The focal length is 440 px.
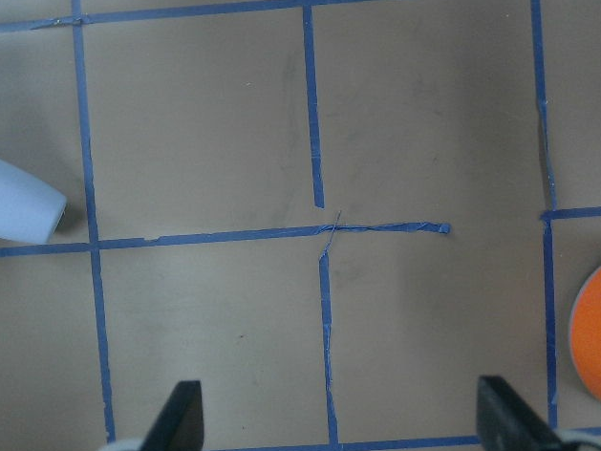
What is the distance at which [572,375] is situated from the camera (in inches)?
18.17

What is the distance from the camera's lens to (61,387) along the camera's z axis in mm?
477

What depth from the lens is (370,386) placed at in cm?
46.8

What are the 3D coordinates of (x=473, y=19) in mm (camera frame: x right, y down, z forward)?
(178, -212, 455)

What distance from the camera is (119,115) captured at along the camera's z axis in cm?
46.8

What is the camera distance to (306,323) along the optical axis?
1.537ft

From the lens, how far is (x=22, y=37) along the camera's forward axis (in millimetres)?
468

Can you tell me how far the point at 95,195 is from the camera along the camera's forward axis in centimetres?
47.1

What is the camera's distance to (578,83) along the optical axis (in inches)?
17.88

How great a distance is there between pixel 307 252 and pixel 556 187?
0.267m

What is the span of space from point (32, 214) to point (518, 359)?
0.506 m

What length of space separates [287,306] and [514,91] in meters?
0.325

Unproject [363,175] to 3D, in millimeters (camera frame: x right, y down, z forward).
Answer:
(66, -52, 463)

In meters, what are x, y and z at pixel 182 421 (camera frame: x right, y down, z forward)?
(-0.033, 0.054, 0.123)

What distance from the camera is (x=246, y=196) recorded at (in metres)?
0.467

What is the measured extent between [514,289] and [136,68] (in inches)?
18.06

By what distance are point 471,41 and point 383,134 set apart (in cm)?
13.1

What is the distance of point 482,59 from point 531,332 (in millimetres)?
289
